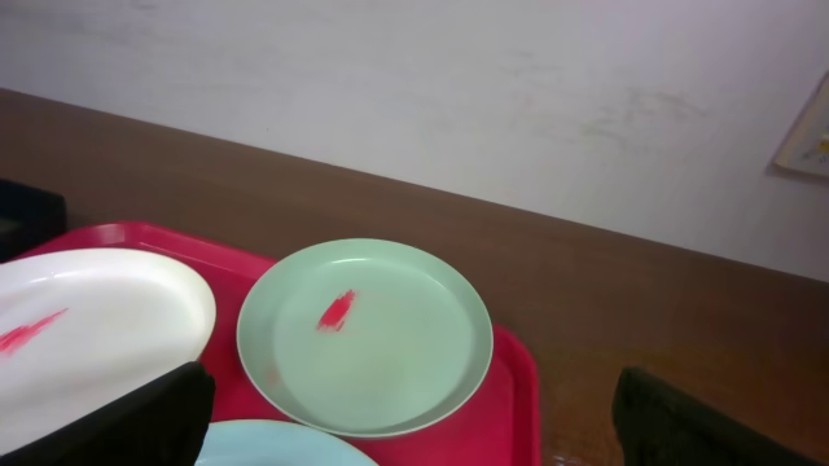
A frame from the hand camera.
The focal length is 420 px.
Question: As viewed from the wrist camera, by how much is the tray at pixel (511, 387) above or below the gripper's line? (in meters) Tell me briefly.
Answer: Moving 0.166 metres down aligns it.

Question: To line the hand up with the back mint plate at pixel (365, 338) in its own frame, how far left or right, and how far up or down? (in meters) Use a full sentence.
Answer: The gripper should go 0.036 metres to the left and 0.140 metres down.

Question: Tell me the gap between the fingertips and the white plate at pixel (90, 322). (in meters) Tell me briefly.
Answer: Distance is 0.313 metres.

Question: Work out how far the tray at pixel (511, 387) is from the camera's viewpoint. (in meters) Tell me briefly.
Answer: That's 0.314 metres.

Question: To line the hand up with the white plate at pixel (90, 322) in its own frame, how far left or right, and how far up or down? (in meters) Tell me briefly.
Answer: Move 0.234 metres to the left and 0.115 metres down.

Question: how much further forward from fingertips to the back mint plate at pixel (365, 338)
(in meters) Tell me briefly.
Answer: Something like 0.190 metres.

